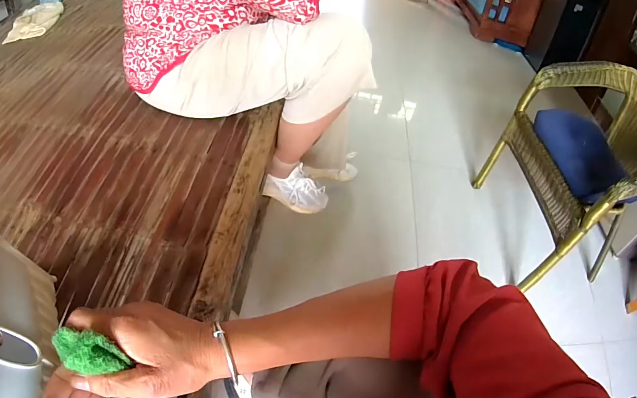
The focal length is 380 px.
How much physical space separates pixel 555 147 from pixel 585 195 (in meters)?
0.201

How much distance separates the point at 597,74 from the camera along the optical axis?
43.42 inches

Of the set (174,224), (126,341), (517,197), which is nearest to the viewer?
(126,341)

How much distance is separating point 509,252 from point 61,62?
1665mm

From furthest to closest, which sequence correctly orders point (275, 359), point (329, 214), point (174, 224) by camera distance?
1. point (329, 214)
2. point (174, 224)
3. point (275, 359)

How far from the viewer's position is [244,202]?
2.019 ft

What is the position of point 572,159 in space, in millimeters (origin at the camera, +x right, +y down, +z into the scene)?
(826, -110, 1022)

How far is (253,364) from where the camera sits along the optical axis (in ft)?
0.886

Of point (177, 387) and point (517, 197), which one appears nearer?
point (177, 387)

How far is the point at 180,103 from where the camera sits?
0.676 meters

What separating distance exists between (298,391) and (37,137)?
71.2cm

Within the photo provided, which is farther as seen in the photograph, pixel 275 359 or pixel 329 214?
pixel 329 214

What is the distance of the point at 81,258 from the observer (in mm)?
490

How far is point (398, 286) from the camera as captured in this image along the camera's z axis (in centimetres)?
30.7

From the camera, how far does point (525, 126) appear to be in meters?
1.204

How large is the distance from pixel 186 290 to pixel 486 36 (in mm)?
3320

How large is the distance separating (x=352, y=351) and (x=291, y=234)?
89.1cm

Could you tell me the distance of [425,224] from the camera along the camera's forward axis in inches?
53.53

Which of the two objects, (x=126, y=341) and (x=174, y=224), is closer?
(x=126, y=341)

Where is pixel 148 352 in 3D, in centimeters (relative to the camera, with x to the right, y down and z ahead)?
(-12.1, 11.5, 24.0)

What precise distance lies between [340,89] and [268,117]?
19.5 cm

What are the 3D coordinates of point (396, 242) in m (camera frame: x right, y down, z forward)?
(0.265, 0.151, 1.271)

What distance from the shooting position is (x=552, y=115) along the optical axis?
3.773 feet
